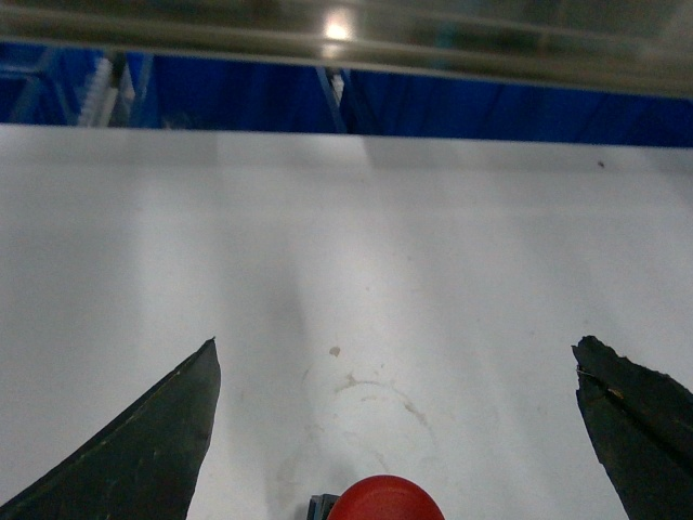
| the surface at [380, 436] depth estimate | 20.8cm |
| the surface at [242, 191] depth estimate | 27.5cm |
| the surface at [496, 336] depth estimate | 25.3cm |
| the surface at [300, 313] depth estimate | 23.6cm |
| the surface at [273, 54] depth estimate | 23.3cm |
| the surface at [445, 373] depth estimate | 23.4cm |
